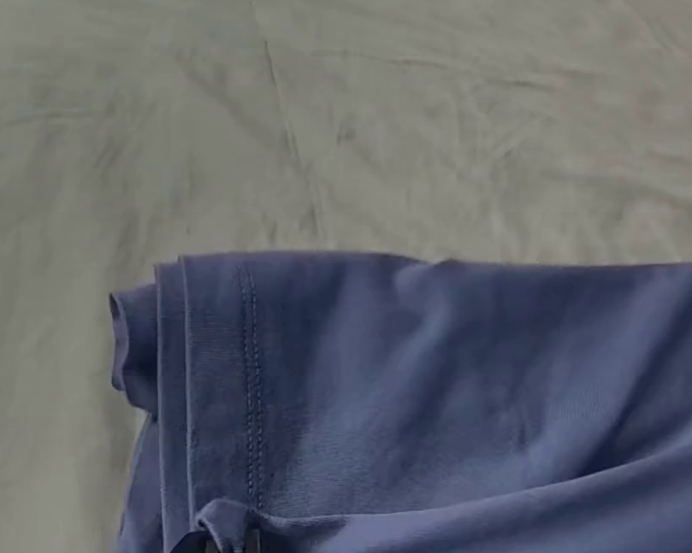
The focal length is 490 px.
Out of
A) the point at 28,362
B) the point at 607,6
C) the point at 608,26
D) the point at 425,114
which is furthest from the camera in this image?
the point at 607,6

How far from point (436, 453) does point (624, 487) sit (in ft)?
0.235

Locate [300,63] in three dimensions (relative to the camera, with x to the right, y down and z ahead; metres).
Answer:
(-0.023, -0.132, 0.284)

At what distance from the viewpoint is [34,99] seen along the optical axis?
0.231 m

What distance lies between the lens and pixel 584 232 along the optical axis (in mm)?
240

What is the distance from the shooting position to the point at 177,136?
22.4cm

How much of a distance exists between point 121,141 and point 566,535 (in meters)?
0.249

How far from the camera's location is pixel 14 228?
0.173m

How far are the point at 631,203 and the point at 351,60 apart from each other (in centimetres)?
19.2

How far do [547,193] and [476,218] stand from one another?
0.056 meters

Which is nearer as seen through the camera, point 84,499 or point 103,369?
point 84,499

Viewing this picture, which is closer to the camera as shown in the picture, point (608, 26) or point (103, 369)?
point (103, 369)

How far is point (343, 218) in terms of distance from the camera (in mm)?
209

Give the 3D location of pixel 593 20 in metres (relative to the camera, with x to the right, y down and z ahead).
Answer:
(0.307, -0.301, 0.495)

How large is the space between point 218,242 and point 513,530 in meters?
0.148

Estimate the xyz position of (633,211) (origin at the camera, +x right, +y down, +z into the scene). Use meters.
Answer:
(0.173, -0.041, 0.263)

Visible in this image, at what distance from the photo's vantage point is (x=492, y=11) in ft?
1.372

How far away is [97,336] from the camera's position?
5.99 inches

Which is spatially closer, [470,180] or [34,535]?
[34,535]

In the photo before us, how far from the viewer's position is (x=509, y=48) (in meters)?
0.365

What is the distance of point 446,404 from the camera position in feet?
0.506

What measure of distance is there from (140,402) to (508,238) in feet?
0.568

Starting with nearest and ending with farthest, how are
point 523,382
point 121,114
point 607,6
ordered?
point 523,382 < point 121,114 < point 607,6
